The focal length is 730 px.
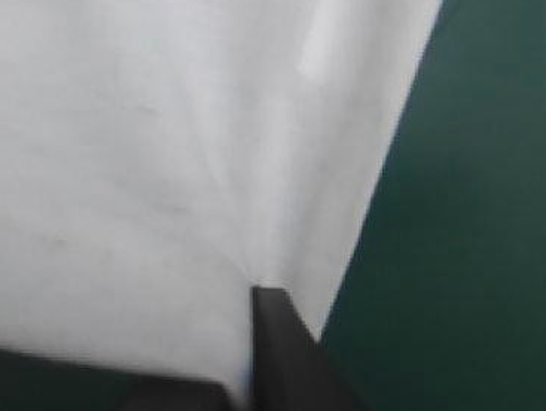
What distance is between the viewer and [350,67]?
0.15 m

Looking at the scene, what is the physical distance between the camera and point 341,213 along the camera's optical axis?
153 millimetres

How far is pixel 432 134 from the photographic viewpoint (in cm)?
15.1

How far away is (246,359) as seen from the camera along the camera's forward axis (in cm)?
10.6

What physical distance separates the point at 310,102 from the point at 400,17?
24mm

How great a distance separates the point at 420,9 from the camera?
14.4cm

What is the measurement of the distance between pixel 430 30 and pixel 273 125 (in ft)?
0.12

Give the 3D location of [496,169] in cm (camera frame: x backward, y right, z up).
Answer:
(-15.3, 4.5, 0.8)

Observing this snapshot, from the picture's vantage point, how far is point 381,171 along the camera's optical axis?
15.2cm

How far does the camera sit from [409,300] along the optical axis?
6.26 inches

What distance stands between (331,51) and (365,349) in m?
0.06

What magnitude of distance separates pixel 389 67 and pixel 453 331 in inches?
2.26

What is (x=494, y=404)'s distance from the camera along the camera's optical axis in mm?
165

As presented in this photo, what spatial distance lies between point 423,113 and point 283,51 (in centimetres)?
3.1

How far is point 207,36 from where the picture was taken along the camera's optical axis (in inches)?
5.77

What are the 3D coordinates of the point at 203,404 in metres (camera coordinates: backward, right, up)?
(-0.085, -0.008, -0.022)

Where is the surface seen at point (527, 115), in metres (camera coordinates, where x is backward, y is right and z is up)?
(-0.150, 0.051, 0.018)

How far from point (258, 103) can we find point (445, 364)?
0.07 m
